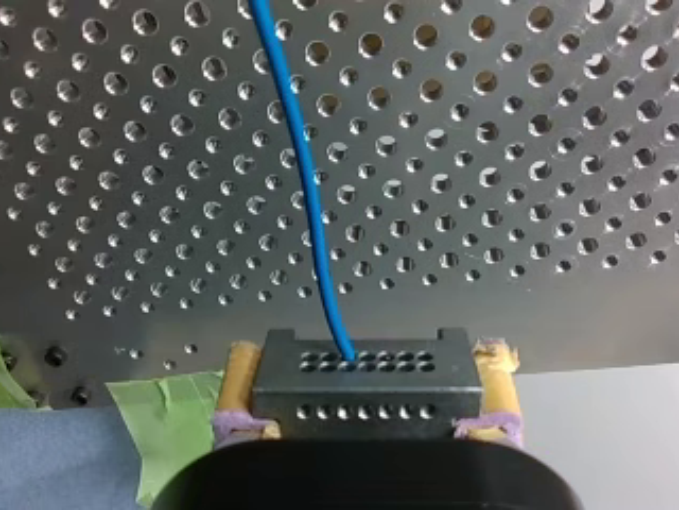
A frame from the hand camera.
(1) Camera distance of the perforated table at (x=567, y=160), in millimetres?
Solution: Estimated at 254 millimetres.
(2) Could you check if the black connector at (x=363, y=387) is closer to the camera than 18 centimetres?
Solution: yep
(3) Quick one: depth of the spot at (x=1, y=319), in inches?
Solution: It's 13.0 inches away.
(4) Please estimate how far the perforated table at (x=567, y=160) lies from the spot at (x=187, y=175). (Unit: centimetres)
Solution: approx 15.6 centimetres
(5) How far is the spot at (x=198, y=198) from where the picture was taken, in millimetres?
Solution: It's roughly 278 millimetres from the lens.
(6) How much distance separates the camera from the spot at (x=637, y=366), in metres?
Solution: Around 0.317 metres.
